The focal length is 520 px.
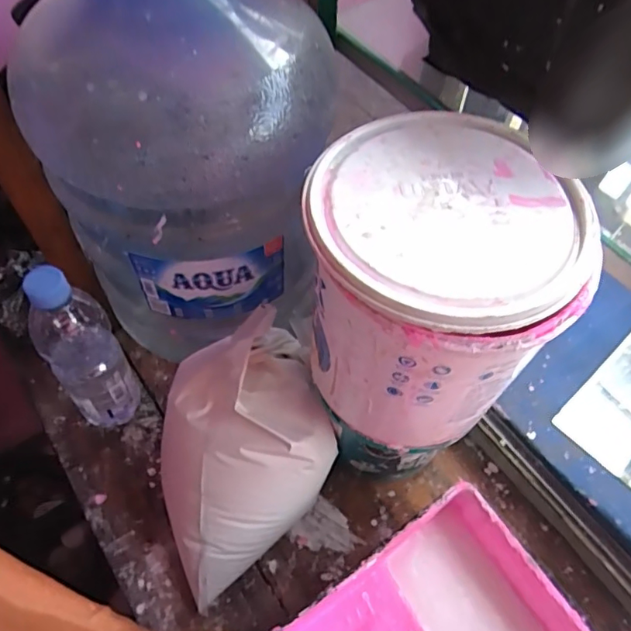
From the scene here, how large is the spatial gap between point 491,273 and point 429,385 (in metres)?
0.085

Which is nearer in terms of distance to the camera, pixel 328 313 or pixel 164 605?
pixel 328 313

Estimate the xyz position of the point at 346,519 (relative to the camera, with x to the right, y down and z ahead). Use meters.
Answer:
(0.033, 0.223, 0.570)

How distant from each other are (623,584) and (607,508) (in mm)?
70

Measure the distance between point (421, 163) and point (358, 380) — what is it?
156mm

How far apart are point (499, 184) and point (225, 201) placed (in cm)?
19.9

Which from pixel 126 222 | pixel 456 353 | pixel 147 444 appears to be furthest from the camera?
pixel 147 444

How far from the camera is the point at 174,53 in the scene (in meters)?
0.365

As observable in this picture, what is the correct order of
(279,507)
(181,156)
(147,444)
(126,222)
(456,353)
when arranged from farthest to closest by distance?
1. (147,444)
2. (279,507)
3. (126,222)
4. (181,156)
5. (456,353)

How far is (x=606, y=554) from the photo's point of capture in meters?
0.520

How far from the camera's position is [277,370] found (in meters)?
0.529

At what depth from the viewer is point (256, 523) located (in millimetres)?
499

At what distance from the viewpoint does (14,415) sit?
136.7cm

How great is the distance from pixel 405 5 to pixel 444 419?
16.65 inches

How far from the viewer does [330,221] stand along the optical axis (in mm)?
320

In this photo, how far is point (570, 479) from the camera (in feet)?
1.784

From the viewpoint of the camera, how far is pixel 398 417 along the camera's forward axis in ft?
1.325

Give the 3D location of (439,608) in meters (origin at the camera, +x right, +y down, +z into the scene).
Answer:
(0.118, 0.279, 0.498)

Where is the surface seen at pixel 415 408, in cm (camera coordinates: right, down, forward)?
(7.3, 6.7, 37.9)

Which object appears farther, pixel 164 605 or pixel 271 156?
pixel 164 605

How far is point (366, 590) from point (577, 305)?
33.7 cm

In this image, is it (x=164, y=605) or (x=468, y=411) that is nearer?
(x=468, y=411)

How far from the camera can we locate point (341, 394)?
1.385 ft
